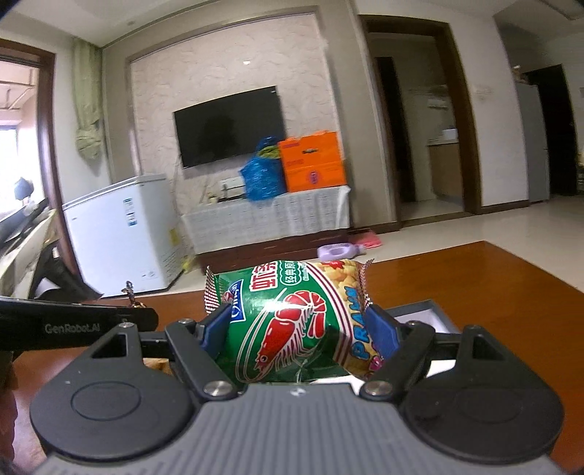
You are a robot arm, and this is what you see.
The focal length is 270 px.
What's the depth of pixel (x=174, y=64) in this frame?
2.02 meters
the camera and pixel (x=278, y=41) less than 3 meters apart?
Yes
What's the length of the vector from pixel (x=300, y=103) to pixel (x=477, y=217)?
2.11 meters
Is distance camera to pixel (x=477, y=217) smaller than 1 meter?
No
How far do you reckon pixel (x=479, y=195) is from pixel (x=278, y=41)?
2.56 meters
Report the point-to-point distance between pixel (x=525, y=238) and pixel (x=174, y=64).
3.53 meters
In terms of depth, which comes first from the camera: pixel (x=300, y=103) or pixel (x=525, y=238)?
Pixel (x=525, y=238)
